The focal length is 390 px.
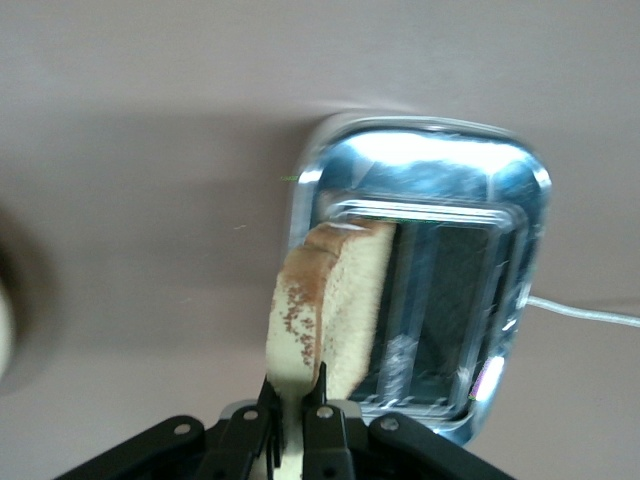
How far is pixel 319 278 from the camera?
0.134 m

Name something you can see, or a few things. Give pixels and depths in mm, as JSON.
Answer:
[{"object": "toaster", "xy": [431, 160], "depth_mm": 211}]

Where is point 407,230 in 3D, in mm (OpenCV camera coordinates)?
(50, -6, 228)

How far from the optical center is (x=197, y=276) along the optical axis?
42.9 centimetres

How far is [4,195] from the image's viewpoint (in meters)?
0.393

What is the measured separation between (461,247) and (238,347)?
0.317 metres

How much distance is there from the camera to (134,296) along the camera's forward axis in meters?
0.436

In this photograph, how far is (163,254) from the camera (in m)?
0.419

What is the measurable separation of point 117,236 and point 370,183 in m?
0.316

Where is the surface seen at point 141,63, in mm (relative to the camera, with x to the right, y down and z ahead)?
(-167, -165, 355)

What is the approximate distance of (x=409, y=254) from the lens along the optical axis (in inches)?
9.20

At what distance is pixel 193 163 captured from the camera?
15.23 inches

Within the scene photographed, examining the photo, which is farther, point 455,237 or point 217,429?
point 455,237

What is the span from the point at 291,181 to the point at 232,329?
0.620 ft

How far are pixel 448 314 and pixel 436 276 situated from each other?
3.1 cm

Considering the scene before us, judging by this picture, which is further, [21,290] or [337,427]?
[21,290]

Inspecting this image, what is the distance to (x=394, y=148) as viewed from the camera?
20.9 centimetres

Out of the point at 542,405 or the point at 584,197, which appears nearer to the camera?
the point at 584,197
